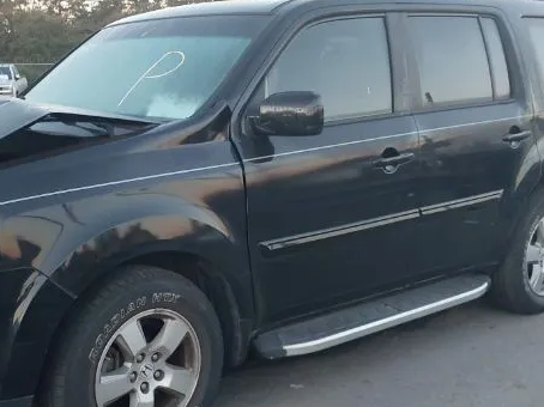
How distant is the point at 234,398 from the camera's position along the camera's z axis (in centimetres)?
417

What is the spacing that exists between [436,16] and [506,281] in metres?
1.72

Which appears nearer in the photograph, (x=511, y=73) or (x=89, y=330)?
(x=89, y=330)

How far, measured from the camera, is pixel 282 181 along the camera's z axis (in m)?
3.85

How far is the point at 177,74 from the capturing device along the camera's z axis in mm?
3981

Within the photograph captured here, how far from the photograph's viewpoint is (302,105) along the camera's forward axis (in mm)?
3642

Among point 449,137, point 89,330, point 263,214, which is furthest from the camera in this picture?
point 449,137

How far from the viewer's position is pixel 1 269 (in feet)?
9.64

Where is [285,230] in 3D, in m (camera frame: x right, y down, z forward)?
(0.06, 0.13, 3.87)

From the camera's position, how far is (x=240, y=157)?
12.1 ft

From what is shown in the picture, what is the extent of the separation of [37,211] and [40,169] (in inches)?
6.8

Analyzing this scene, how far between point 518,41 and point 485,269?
1.42 m

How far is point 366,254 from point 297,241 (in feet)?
1.67

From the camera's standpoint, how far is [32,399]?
3.14m

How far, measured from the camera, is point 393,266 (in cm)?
447

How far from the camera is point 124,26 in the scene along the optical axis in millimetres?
4769

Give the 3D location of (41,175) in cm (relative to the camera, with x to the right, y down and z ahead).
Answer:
(-87, -11, 308)

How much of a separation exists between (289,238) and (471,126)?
1.53m

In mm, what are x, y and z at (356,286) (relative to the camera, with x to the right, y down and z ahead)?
(428, 427, 4300)

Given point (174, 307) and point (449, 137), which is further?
point (449, 137)

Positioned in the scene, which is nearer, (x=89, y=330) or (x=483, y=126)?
(x=89, y=330)

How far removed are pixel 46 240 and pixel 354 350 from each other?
2381 millimetres

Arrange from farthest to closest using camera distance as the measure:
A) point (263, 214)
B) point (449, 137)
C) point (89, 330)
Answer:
point (449, 137) > point (263, 214) > point (89, 330)
